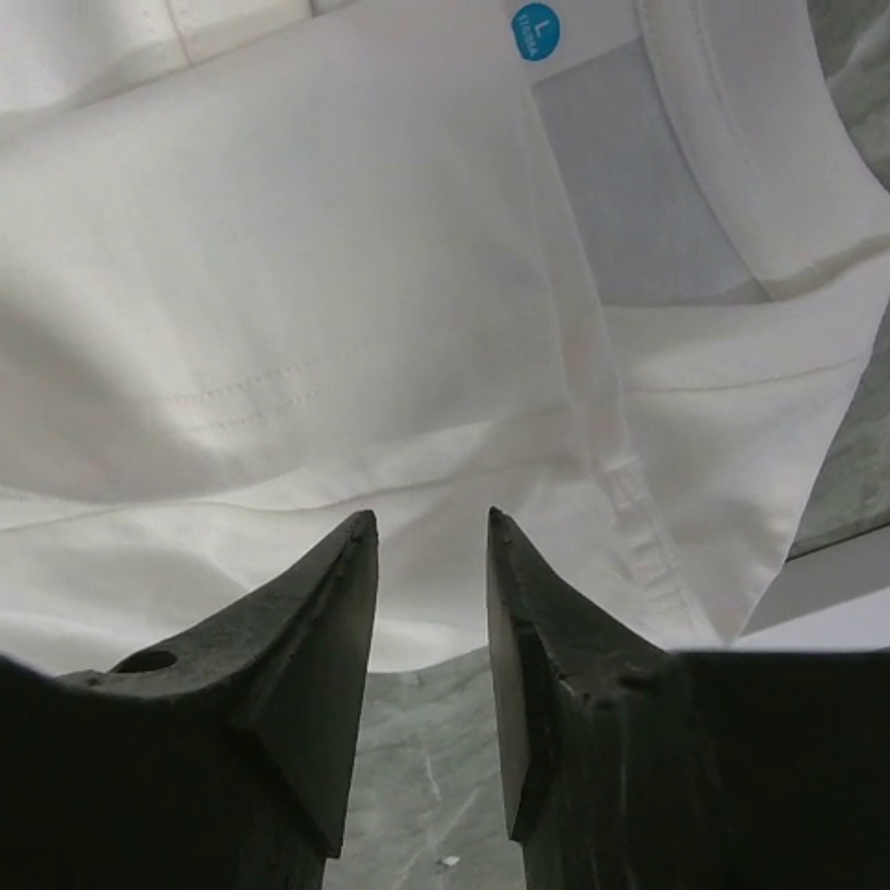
the white t-shirt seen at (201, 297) offset from gripper (L/R): left 1.7 inches
the white t-shirt forward offset from the fingertips along the tool axis: 1.1 inches
